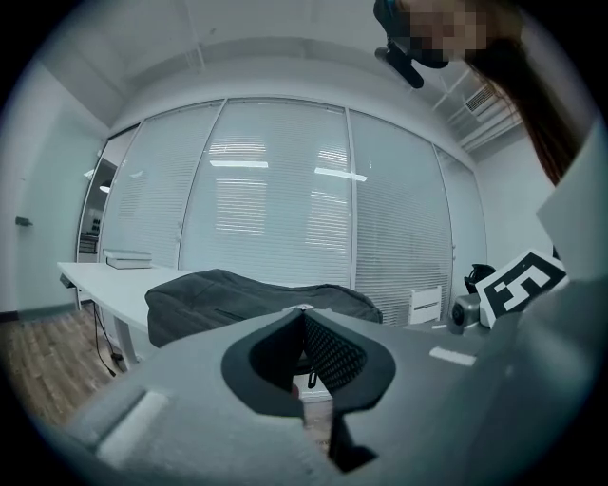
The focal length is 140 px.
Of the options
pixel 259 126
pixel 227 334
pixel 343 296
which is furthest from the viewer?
pixel 259 126

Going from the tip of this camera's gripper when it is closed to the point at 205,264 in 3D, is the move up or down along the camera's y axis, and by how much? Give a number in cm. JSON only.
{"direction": "down", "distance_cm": 10.3}

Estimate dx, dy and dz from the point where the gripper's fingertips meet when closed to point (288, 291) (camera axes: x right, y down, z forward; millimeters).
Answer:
(-57, 113, 324)

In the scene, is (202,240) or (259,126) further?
(259,126)

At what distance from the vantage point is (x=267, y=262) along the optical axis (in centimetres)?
83.2

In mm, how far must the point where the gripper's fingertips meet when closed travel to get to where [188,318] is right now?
179

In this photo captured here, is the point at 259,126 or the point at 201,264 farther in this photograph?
the point at 259,126

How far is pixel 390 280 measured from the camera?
3.004 ft

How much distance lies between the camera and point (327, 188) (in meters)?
0.936

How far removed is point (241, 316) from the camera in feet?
0.745

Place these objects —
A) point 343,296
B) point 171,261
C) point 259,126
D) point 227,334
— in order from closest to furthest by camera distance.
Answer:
point 227,334 → point 343,296 → point 171,261 → point 259,126

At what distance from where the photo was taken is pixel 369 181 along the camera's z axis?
98.5cm

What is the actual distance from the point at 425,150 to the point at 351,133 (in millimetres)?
985

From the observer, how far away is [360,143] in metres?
1.028

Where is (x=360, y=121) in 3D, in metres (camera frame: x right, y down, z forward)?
(0.531, -1.107, 1.073)

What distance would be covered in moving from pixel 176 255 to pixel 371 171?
1523 mm

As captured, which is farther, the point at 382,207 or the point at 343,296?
the point at 382,207

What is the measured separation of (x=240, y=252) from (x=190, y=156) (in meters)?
0.870

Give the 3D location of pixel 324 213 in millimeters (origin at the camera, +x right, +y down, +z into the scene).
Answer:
(132, -169, 912)

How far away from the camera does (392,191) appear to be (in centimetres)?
100.8

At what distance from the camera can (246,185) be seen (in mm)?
870

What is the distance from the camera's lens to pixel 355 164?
3.242 feet

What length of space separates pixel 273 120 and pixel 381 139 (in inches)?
38.63

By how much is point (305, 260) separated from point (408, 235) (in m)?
0.840

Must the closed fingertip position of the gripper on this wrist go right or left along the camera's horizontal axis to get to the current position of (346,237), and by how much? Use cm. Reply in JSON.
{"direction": "right", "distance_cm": 26.7}

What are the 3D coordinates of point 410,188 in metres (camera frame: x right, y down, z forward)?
(0.935, -0.446, 1.046)

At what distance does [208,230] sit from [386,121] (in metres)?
1.915
